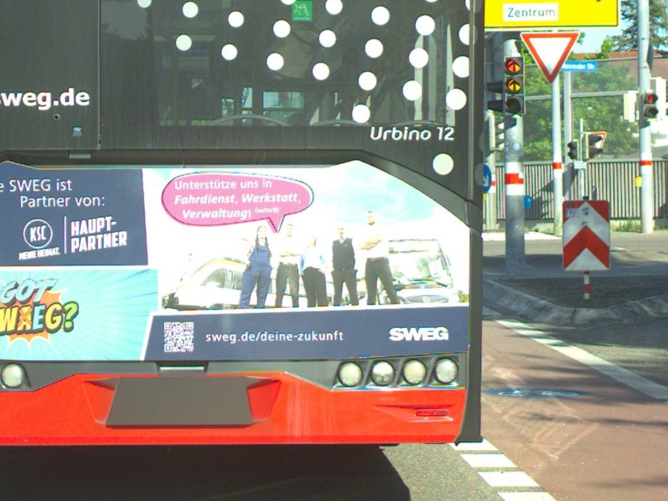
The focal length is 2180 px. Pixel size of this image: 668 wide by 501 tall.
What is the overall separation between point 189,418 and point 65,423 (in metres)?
0.52

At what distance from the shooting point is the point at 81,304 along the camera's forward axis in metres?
9.02

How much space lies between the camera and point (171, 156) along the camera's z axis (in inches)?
356

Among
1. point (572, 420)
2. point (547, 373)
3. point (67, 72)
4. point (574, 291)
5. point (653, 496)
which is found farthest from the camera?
point (574, 291)

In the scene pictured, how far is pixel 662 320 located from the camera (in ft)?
76.6

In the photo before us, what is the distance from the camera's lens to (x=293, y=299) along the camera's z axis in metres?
9.06

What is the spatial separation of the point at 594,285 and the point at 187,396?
18.1 metres

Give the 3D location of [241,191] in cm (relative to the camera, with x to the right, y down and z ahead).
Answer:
(-40, -25, 943)

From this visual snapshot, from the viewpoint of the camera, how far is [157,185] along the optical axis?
902cm

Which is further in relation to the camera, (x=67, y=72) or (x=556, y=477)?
(x=556, y=477)

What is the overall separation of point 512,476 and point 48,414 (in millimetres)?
3177

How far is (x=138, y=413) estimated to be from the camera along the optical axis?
30.1 ft

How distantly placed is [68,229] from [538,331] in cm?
1292

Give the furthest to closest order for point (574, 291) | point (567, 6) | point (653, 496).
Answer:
1. point (567, 6)
2. point (574, 291)
3. point (653, 496)

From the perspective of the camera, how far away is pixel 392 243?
915cm

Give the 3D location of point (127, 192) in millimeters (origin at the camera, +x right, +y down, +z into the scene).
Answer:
(-851, -236, 8982)

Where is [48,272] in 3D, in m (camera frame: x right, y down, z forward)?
(-1.19, 0.09, 9.04)

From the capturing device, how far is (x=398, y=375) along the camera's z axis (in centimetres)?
915

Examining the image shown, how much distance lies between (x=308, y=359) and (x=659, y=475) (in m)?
3.11

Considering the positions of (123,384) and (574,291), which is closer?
(123,384)

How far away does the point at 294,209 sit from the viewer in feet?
29.7

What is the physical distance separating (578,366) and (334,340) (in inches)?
352

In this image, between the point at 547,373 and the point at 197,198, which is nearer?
the point at 197,198
